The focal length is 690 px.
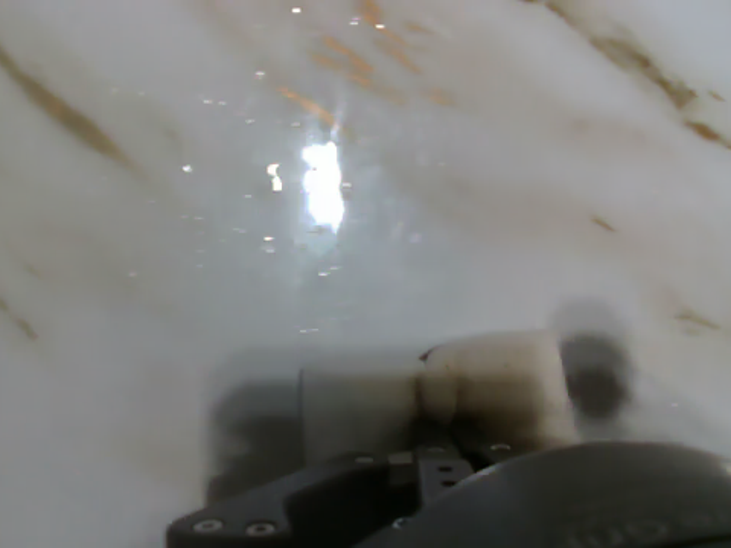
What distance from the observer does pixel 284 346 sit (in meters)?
0.224

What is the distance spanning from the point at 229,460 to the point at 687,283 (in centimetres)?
16.5

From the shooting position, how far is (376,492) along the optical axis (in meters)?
0.129

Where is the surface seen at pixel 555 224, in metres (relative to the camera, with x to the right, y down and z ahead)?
(0.064, -0.017, 0.236)

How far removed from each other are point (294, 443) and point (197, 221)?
7.9cm

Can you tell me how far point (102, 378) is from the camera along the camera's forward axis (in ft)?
0.713

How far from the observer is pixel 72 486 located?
0.216m

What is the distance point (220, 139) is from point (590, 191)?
125 millimetres

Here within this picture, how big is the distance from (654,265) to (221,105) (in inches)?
6.08

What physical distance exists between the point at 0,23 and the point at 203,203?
0.279 ft

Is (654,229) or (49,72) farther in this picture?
(654,229)

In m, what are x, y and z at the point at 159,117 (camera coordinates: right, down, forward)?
(-0.067, -0.051, 0.220)

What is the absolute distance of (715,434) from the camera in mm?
241

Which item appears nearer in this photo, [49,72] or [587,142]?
[49,72]

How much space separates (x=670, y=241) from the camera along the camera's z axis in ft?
0.790

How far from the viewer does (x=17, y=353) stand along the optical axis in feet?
0.703

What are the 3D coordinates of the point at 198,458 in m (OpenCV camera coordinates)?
(-0.054, 0.060, 0.221)

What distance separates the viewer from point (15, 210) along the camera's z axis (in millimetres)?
215

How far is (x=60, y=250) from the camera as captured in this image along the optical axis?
0.216 meters

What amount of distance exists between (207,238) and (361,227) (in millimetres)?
51
